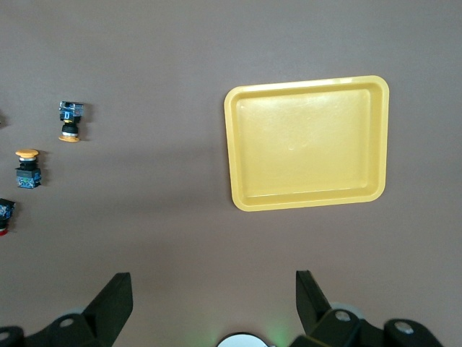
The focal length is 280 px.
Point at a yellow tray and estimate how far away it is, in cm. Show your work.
Location: (307, 142)
Endpoints: (228, 150), (387, 137)
Size in pixels = √((387 − 228)² + (150 − 137)²) = 160 px
Physical size ≈ 33.3 cm
Depth = focal length × physical size / size in pixels = 280 × 33.3 / 160 = 58.3 cm
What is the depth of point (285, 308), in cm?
69.8
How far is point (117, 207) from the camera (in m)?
0.636
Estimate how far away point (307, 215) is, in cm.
64.2
